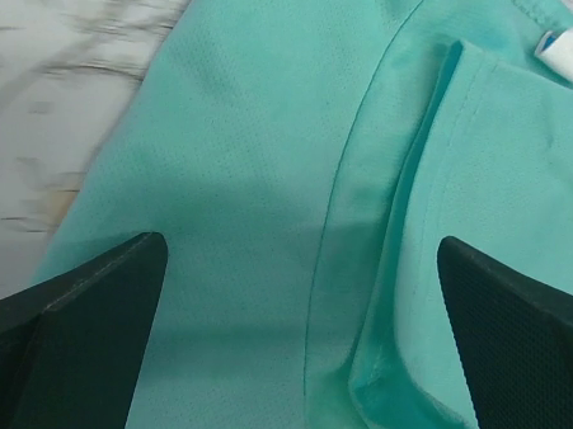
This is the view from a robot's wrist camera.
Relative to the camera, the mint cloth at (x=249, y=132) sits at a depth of 15.4 cm.
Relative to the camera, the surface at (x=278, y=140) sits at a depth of 15.9 cm.
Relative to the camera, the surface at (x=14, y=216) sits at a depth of 14.0 cm.
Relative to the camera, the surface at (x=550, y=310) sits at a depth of 8.8 cm.
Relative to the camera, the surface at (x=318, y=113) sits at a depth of 16.5 cm.
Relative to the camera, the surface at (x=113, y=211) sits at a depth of 14.3 cm.
